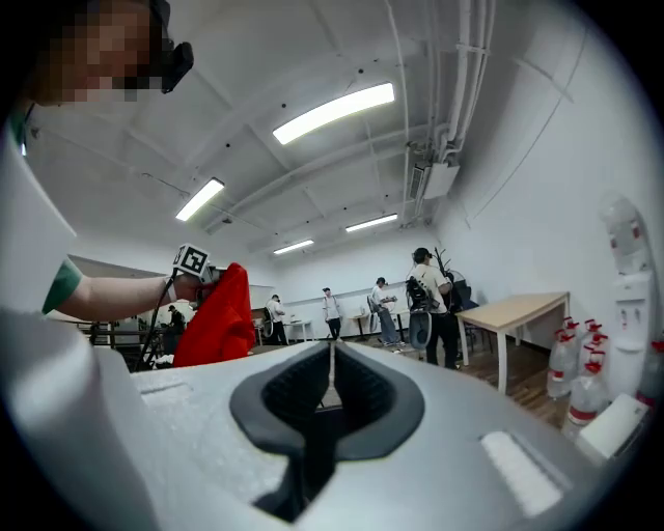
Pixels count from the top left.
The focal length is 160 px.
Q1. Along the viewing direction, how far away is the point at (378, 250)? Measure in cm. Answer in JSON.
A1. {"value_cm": 479}

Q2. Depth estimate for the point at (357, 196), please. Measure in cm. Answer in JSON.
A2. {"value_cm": 347}

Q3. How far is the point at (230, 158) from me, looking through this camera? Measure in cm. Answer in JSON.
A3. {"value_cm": 206}

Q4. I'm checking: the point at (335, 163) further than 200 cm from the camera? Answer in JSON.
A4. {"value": true}

